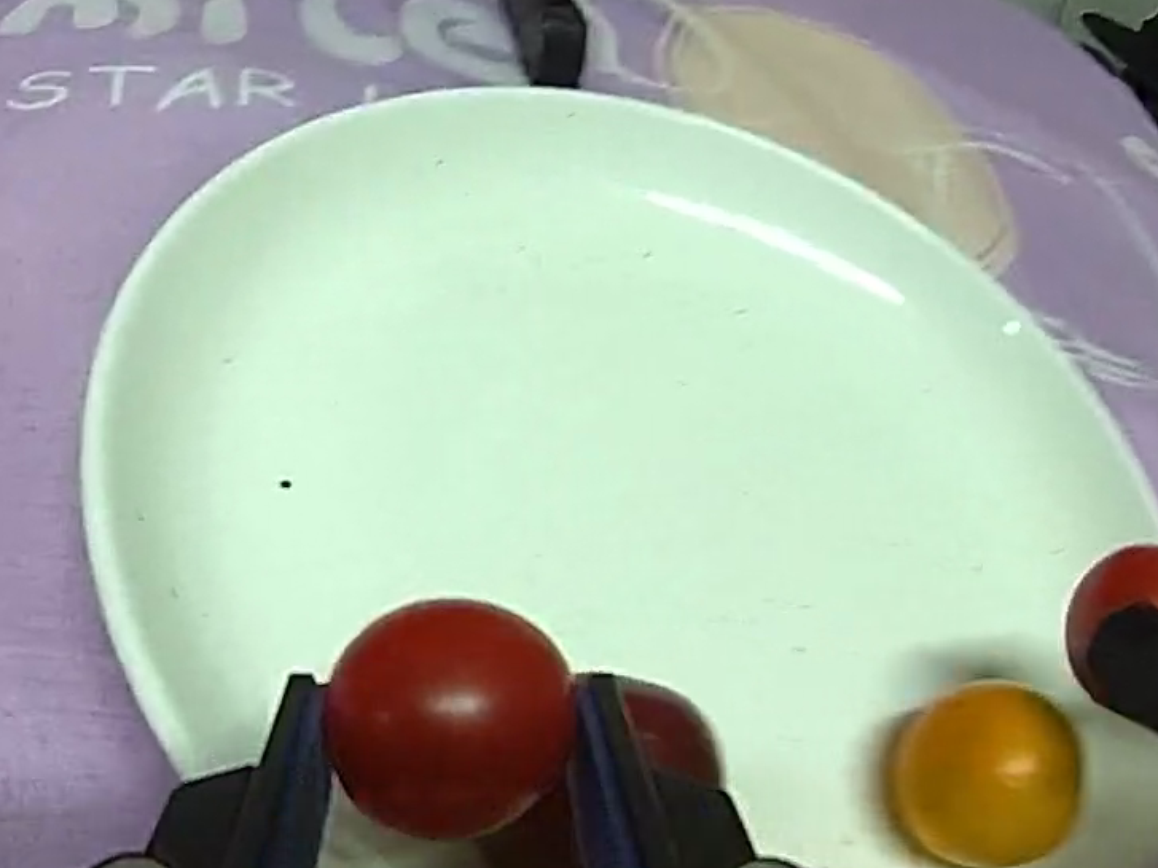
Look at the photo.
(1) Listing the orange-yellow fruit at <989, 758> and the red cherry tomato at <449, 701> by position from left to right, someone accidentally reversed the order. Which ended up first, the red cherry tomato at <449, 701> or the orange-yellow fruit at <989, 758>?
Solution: the orange-yellow fruit
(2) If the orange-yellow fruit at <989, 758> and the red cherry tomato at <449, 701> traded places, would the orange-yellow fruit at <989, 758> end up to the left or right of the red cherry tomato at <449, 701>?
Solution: left
